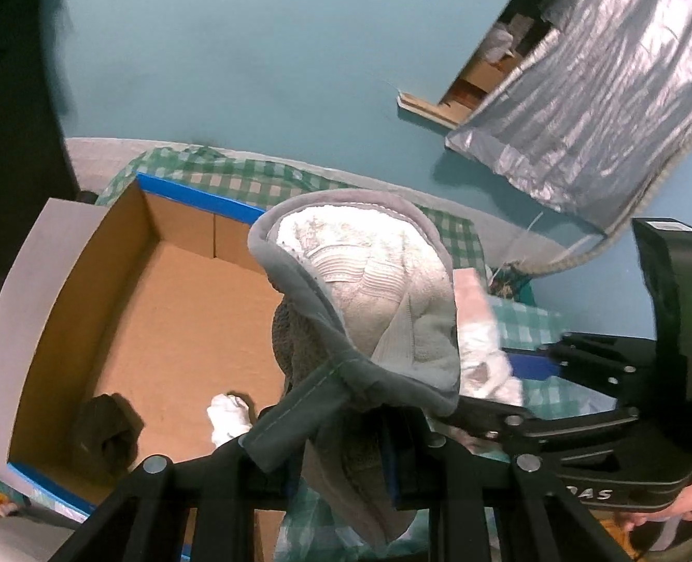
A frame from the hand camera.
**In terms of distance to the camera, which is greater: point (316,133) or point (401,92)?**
Point (316,133) is further away.

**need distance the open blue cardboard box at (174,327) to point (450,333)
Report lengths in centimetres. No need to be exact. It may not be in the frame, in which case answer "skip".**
31 cm

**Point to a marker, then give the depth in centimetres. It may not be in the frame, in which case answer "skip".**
skip

